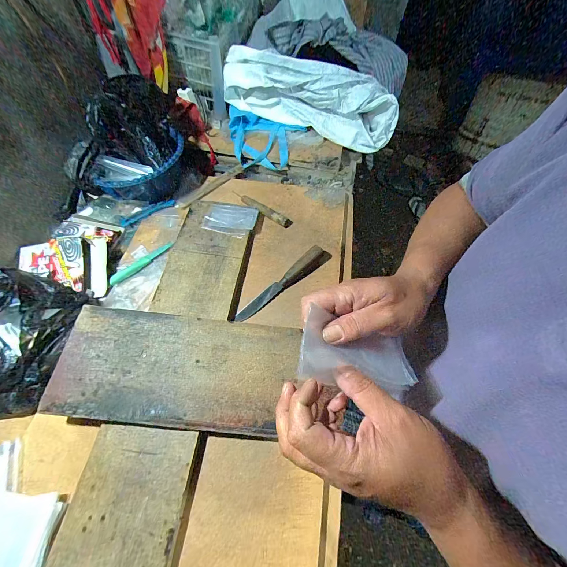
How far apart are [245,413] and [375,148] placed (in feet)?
2.624

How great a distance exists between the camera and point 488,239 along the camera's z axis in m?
0.250

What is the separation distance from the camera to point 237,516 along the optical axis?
40.1cm

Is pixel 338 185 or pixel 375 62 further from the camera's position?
pixel 375 62

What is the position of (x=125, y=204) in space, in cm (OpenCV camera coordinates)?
(-41.2, -20.6, 69.9)

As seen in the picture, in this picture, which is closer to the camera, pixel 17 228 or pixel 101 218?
pixel 17 228

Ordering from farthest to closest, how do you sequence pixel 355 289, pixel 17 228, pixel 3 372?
pixel 17 228
pixel 3 372
pixel 355 289

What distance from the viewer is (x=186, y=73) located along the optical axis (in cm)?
69.9

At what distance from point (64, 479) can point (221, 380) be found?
11.06 inches

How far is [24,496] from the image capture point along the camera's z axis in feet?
1.322

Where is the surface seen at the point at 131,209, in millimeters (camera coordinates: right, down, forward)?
(-398, -193, 701)

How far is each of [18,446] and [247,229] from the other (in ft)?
1.849

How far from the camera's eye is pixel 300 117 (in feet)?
2.500

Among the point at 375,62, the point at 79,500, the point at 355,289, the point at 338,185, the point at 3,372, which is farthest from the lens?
the point at 375,62

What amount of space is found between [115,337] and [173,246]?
0.762 feet

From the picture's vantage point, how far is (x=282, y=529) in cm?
39.4

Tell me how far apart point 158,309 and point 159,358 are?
0.373 feet

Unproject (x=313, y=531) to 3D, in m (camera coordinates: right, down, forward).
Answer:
(0.044, 0.363, 0.391)

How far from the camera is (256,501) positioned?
1.345 ft

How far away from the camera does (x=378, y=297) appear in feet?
0.794

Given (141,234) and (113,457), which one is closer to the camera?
(113,457)

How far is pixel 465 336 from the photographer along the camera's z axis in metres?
0.257

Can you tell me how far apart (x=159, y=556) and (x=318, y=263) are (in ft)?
1.767
